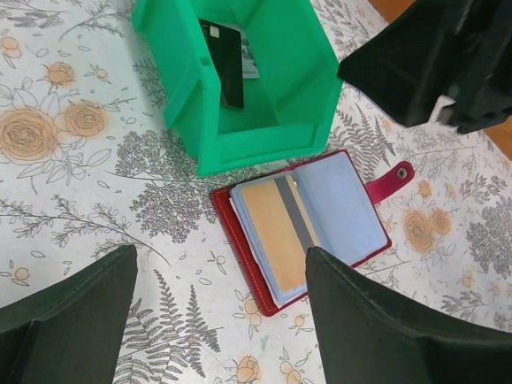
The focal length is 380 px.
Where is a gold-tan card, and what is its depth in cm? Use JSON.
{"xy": [273, 202], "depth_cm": 30.6}
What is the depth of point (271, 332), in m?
0.28
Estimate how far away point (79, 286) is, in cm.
9.9
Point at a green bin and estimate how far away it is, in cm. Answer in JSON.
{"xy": [234, 139], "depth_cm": 26.9}
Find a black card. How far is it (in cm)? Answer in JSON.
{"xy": [221, 37], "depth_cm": 34.7}
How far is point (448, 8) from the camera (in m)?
0.17
